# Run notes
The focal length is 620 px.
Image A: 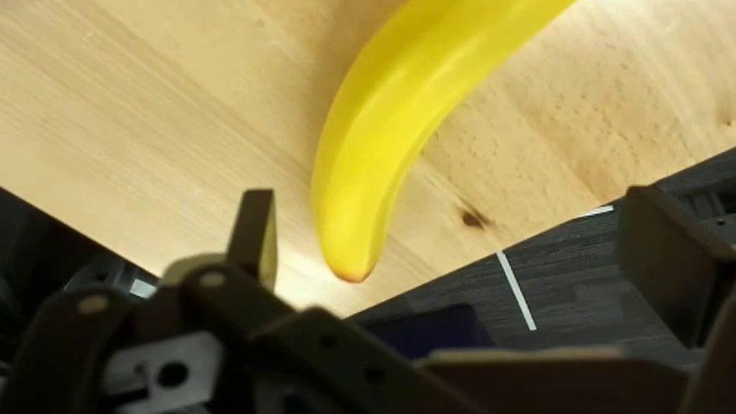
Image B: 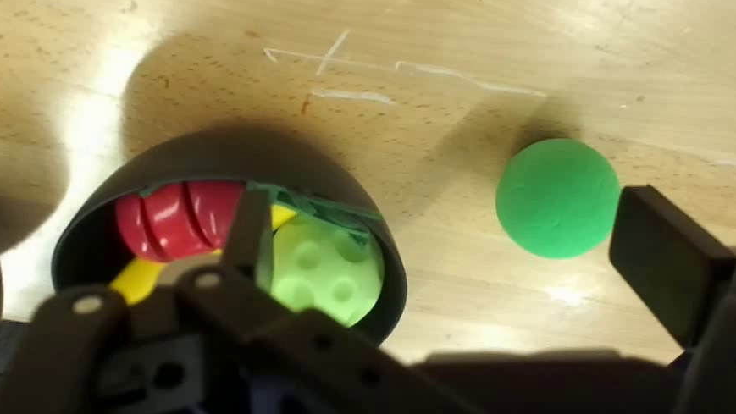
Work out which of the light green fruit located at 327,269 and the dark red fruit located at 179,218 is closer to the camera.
the dark red fruit

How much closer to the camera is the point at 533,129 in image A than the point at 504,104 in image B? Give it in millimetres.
66 millimeters

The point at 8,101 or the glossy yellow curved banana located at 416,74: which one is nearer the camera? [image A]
the glossy yellow curved banana located at 416,74

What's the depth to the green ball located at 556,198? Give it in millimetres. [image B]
296 millimeters

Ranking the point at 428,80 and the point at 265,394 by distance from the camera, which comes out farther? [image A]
the point at 428,80

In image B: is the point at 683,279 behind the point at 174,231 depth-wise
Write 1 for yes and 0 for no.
0

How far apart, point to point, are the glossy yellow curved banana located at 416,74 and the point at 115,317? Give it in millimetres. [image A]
121 millimeters

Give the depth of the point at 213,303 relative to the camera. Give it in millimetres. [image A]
102 millimeters

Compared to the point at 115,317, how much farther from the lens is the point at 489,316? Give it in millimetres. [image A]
1506 millimeters

